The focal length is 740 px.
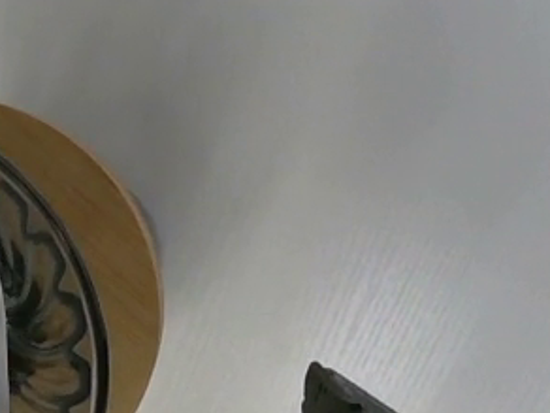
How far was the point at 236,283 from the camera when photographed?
34.2cm

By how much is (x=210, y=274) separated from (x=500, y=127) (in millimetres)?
142

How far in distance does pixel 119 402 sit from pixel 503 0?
24.2 centimetres

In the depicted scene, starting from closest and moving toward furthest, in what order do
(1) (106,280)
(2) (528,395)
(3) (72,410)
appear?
(3) (72,410) < (1) (106,280) < (2) (528,395)

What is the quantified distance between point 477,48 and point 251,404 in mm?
187

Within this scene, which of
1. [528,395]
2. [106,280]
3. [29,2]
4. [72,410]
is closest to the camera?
[72,410]

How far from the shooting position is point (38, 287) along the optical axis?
0.147 meters

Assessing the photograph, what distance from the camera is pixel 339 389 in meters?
0.129

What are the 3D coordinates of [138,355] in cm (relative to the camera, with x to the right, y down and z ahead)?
(-3.7, 4.1, 19.9)

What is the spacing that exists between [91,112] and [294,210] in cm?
10.2

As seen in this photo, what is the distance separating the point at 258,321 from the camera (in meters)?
0.344

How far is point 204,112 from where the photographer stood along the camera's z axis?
33.6 centimetres

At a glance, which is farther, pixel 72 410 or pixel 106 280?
pixel 106 280

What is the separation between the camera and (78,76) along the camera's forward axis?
33.1 cm

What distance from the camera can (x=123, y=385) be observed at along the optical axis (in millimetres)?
198

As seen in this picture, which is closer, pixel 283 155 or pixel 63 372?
pixel 63 372

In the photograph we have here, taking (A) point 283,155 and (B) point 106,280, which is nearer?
(B) point 106,280

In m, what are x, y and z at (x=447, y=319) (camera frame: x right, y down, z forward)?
(0.077, 0.052, 0.348)

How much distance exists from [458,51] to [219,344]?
6.53 inches

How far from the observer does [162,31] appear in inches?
13.09

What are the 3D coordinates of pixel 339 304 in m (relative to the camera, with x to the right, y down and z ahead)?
(0.029, 0.045, 0.345)

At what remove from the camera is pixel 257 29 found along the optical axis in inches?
13.18

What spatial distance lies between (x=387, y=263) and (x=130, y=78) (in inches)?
5.60
